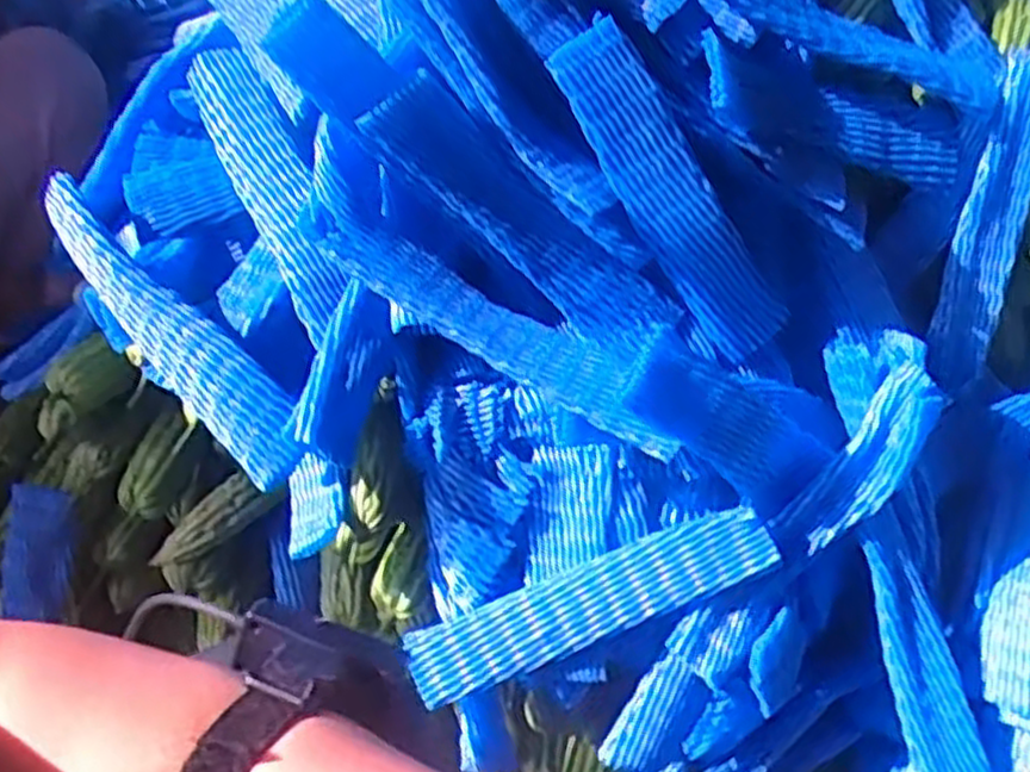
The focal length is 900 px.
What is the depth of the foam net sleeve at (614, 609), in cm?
58.2
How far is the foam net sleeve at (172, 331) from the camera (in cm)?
57.5
